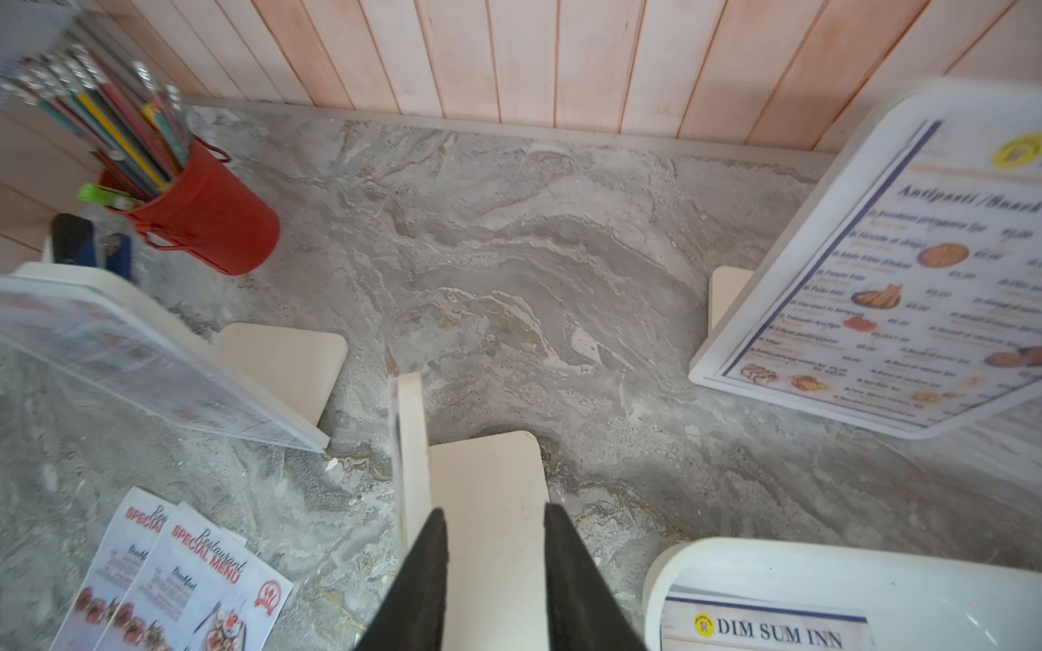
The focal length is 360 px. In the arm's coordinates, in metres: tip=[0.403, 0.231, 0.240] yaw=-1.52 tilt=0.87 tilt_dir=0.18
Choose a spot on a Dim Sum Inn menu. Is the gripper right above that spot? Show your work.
Dim Sum Inn menu: pixel (902, 333)
Where the gripper would land: (542, 497)
Error right in the image ≈ 0.222 m
Error up in the image ≈ 0.089 m
Image right, in the arm's axes = (cos(yaw), sin(yaw)) = (cos(-1.52), sin(-1.52)) = (0.051, -0.999)
Image up, in the arm's axes = (-sin(yaw), cos(yaw)) = (0.999, 0.051)
Move = error right × image right + error up × image up = 0.222 × (0.051, -0.999) + 0.089 × (0.999, 0.051) = (0.100, -0.217) m
Target = tip + move = (0.403, 0.231) + (0.100, -0.217) = (0.503, 0.014) m
Distance to move = √(0.100² + (-0.217)²) = 0.239 m
Lined up (within 0.02 m)? 0.239 ≥ 0.02, so no
